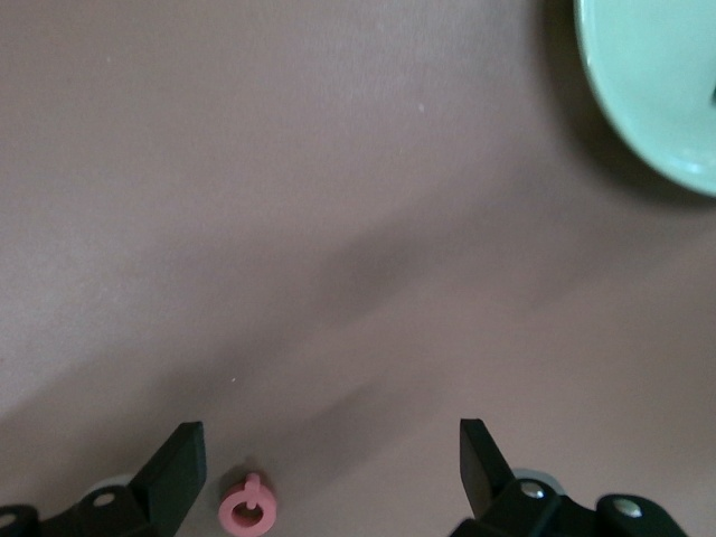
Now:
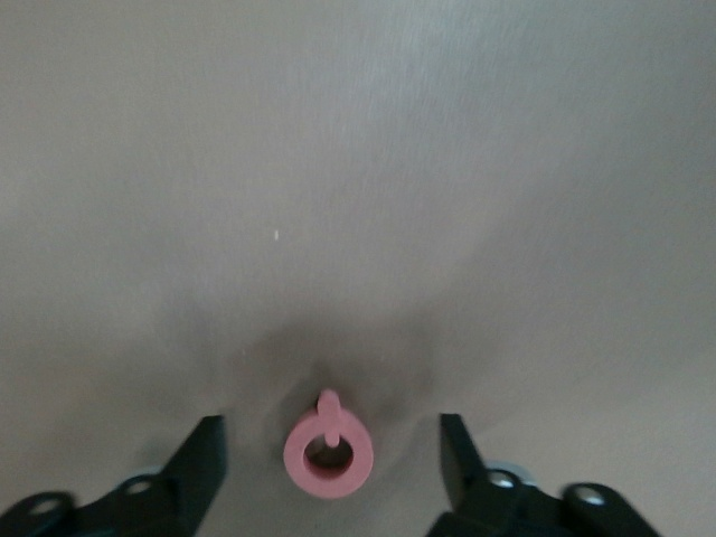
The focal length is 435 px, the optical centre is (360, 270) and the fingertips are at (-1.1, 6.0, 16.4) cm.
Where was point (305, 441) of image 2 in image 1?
[234, 504]
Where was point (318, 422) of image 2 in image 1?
[243, 494]
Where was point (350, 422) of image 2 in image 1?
[265, 496]
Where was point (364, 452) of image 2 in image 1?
[270, 515]
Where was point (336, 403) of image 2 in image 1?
[257, 483]
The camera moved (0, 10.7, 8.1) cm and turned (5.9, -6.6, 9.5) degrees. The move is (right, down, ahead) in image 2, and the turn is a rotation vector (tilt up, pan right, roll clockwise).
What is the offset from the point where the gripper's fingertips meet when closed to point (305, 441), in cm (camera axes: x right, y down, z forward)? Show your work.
Match in image 1: (234, 504)
Lens distortion: small
Corrected for the turn = (234, 504) rotated by (-5.9, 6.6, -9.5) degrees = (326, 574)
Parallax in y = 574 - 441 = 133 px
Pixels from centre = 574 - 270 = 304 px
Depth = (focal length * move down - pixels from centre * move ahead) / parallax = (435 * 10.7 - 304 * 8.1) / 133 = (4654.5 - 2462.4) / 133 = 2192.1 / 133 = 16.5 cm
Right of the camera = (x - centre x) * depth / focal length = (305 - 360) * 16.5 / 435 = -2.1 cm
Down from the camera = (y - centre y) * depth / focal length = (441 - 270) * 16.5 / 435 = 6.5 cm
Offset = (right, down, depth) - fingertips = (-2.1, 6.5, 16.5) - (-1.1, 6.0, 16.4) = (-1.0, 0.5, 0.1) cm
Between the fingers? yes
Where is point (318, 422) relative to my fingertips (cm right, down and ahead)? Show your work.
Match in image 1: (243, 494)
Lens distortion: small
Corrected for the turn = (243, 494) rotated by (-5.9, 6.6, -9.5) degrees = (333, 562)
Parallax in y = 562 - 422 = 140 px
Pixels from centre = 562 - 270 = 292 px
Depth = (focal length * move down - pixels from centre * move ahead) / parallax = (435 * 10.7 - 292 * 8.1) / 140 = (4654.5 - 2365.2) / 140 = 2289.3 / 140 = 16.4 cm
Right of the camera = (x - centre x) * depth / focal length = (318 - 360) * 16.4 / 435 = -1.6 cm
Down from the camera = (y - centre y) * depth / focal length = (422 - 270) * 16.4 / 435 = 5.7 cm
Offset = (right, down, depth) - fingertips = (-1.6, 5.7, 16.4) - (-1.1, 6.0, 16.4) = (-0.5, -0.3, 0.0) cm
Between the fingers? yes
